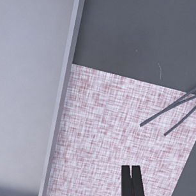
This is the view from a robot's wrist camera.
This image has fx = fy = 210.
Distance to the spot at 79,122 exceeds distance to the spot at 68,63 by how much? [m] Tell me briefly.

Close to 0.052 m.

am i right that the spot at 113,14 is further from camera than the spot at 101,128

no

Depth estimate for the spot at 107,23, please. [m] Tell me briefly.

Depth: 0.227 m.

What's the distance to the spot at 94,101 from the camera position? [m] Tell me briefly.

The depth is 0.259 m.

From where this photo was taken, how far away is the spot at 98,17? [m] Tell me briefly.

0.226 m or so.

